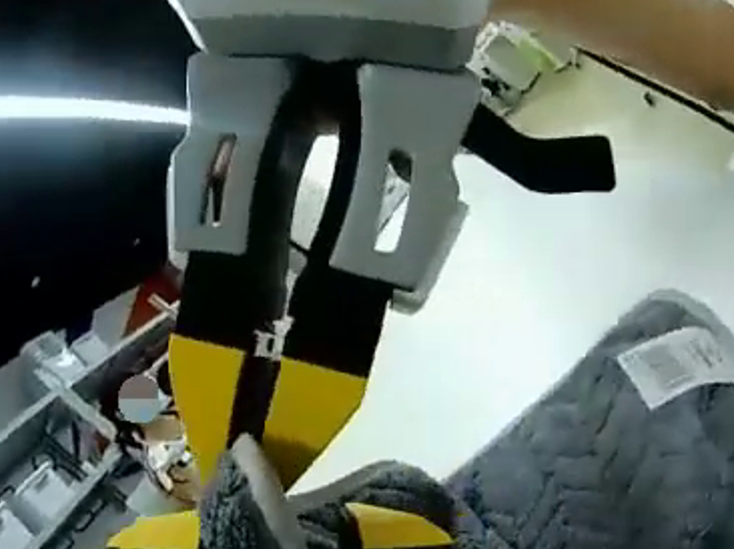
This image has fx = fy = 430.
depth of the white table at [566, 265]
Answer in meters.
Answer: 0.289
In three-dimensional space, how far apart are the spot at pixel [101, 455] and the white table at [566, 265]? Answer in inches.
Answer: 123.1
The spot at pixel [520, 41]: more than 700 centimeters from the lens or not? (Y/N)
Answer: N
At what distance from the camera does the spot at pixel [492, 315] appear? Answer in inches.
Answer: 13.9
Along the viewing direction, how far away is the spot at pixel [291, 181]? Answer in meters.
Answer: 0.121
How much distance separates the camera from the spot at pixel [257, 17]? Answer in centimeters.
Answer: 8.6
